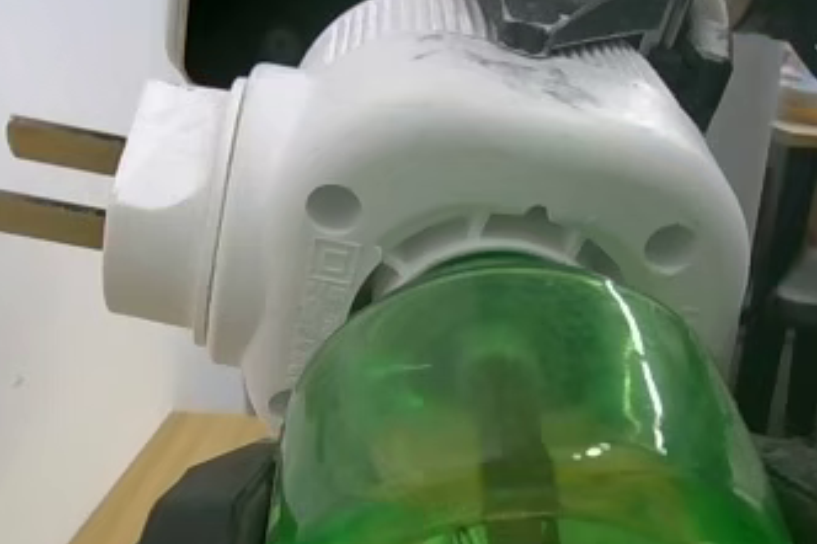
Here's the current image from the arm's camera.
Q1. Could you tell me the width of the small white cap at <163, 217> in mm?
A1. 11

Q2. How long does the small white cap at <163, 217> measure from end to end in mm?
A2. 26

